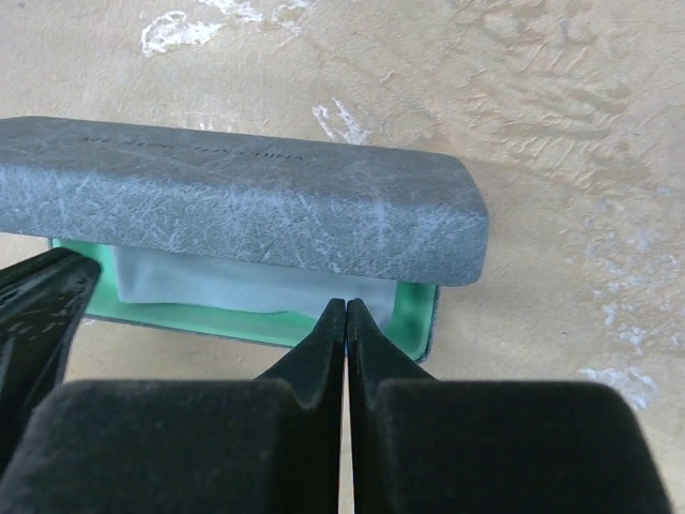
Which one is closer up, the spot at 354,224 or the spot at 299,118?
The spot at 354,224

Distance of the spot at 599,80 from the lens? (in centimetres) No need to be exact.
~15 centimetres

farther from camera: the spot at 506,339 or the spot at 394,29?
The spot at 506,339

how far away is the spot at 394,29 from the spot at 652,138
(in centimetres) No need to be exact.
~10 centimetres

